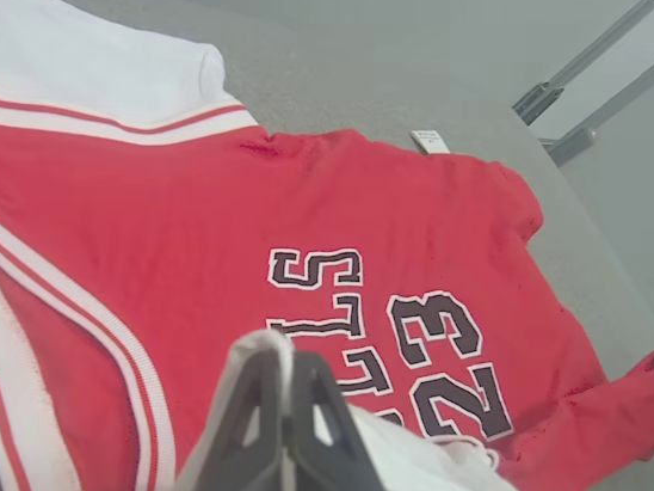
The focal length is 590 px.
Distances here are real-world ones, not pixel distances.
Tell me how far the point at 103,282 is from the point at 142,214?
0.043m

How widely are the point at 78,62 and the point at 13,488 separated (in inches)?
8.49

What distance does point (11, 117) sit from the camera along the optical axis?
0.251m

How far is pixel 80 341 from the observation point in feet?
0.676

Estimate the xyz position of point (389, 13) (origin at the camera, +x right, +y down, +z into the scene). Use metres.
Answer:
(0.093, -0.348, 0.950)

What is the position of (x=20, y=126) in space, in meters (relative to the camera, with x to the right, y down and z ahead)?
(-0.129, -0.050, 0.249)

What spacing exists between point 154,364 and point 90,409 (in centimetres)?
3.1

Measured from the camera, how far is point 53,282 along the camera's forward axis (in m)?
0.212

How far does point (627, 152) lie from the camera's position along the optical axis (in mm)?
1205

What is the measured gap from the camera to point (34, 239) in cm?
21.6

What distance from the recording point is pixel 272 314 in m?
0.273

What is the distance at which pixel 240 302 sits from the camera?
0.265 m

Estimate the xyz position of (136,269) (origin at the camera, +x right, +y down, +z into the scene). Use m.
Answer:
(-0.079, 0.010, 0.241)

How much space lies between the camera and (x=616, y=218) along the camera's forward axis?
1.214 metres

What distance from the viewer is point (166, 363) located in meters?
0.221
